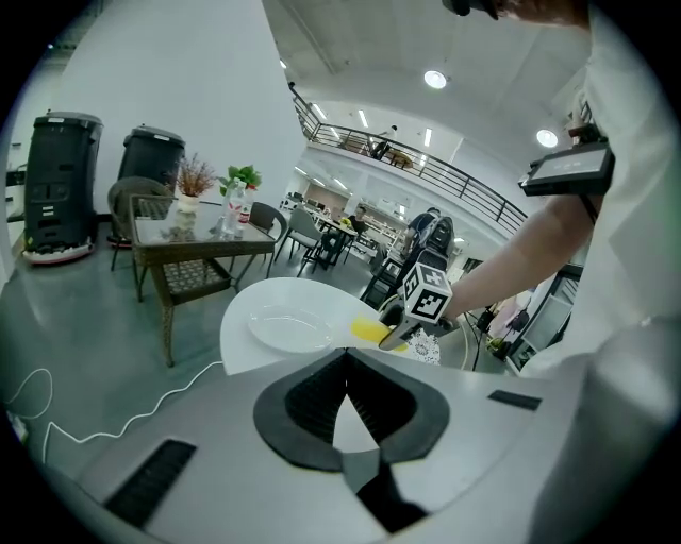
Prompt: In terms of depth, which comes first from the camera: the spot at (x=448, y=184) or the spot at (x=201, y=343)?
A. the spot at (x=201, y=343)
B. the spot at (x=448, y=184)
Response: A

Prompt: Tell me the distance from the camera to the spot at (x=285, y=140).
A. 240 cm
B. 490 cm
Response: A

Prompt: Can you measure the spot at (x=332, y=133) to the spot at (x=285, y=140)?
A. 202 cm
B. 309 cm
Response: B

Prompt: Which has the larger depth value, the spot at (x=413, y=352) or the spot at (x=459, y=184)?
A. the spot at (x=459, y=184)
B. the spot at (x=413, y=352)
Response: A

Prompt: Depth reading at the spot at (x=385, y=222)?
A. 123 cm
B. 62 cm
C. 242 cm
D. 479 cm
Response: D

